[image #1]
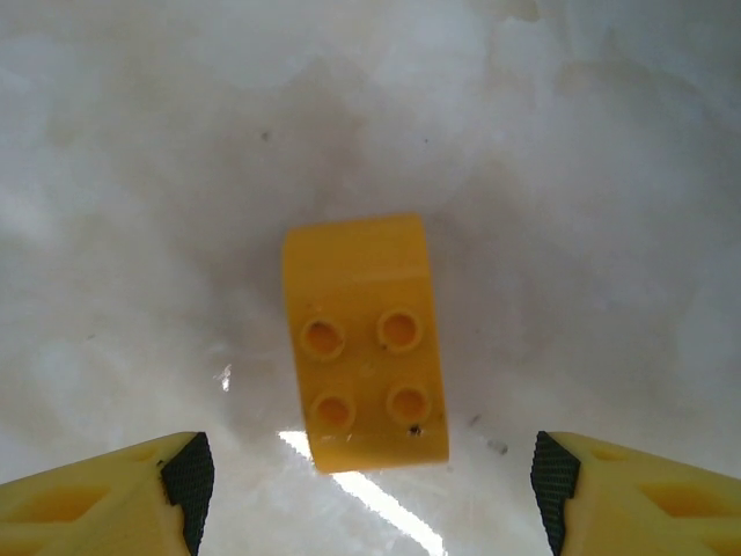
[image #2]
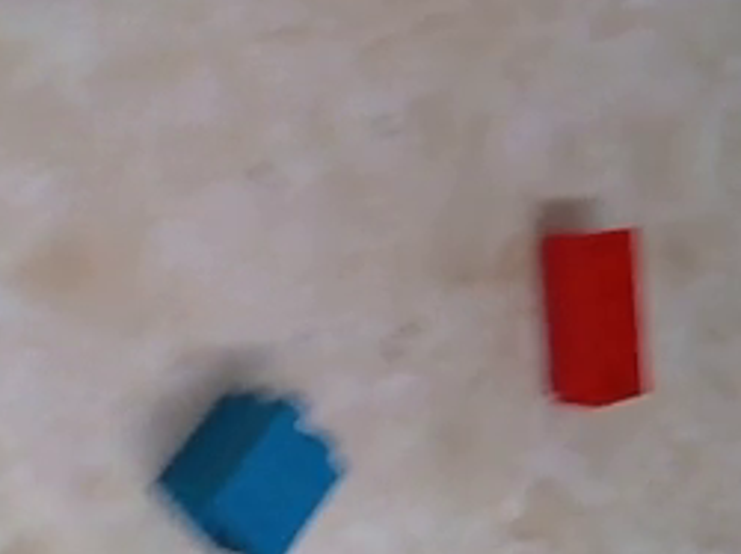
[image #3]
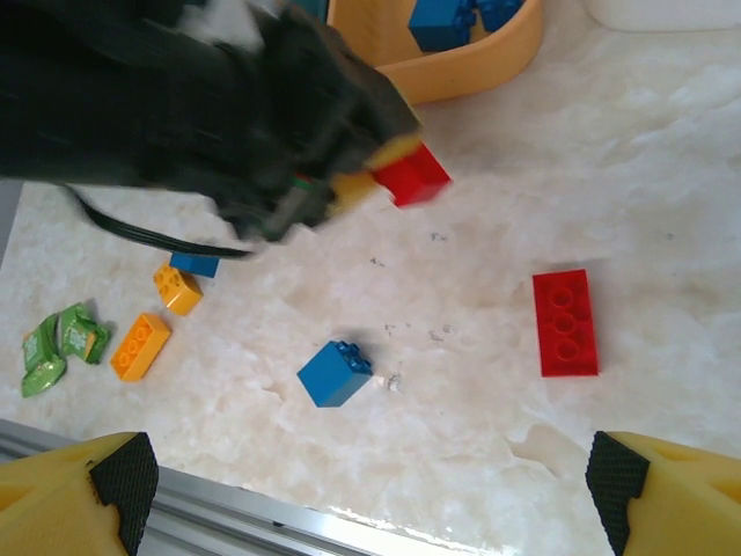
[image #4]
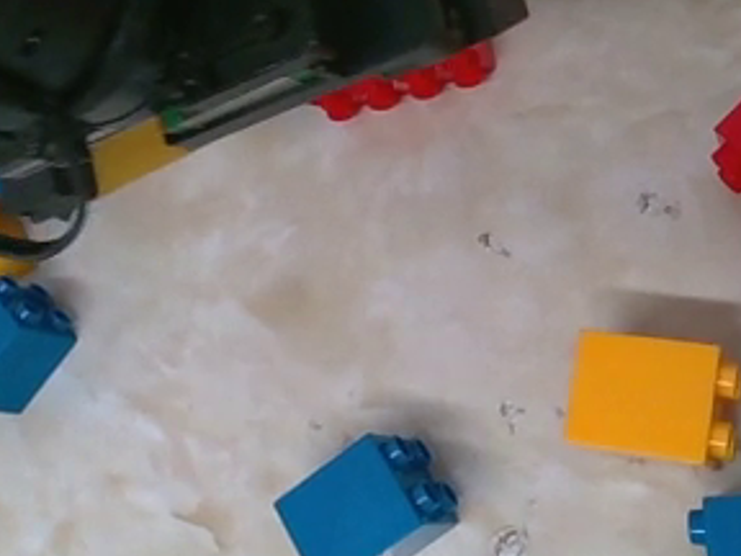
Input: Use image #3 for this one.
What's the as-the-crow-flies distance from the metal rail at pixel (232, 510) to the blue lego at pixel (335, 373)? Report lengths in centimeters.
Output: 16.7 cm
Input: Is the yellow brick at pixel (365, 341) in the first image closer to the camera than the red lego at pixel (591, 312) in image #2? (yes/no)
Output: Yes
